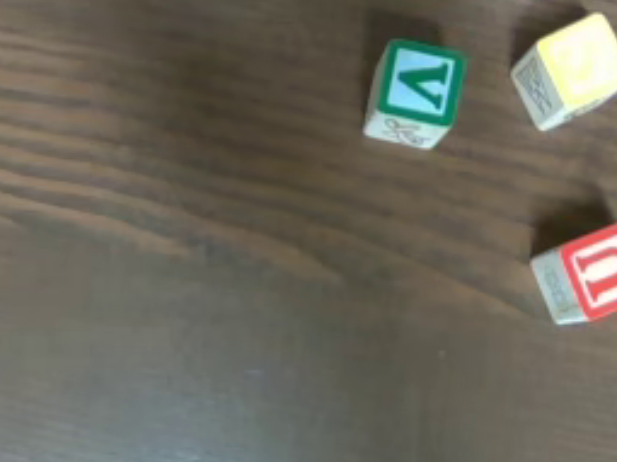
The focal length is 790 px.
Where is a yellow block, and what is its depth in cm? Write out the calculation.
Position in the image: (579, 49)
Opposite edges: (568, 28), (603, 97)
Size in pixels = sqrt((603 - 568)^2 + (97 - 28)^2) = 77 px
Real size ≈ 3.0 cm
Distance = focal length * real size / size in pixels = 790 * 3.0 / 77 = 30.8 cm
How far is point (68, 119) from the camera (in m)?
0.325
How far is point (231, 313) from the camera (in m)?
0.324
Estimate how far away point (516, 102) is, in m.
0.330
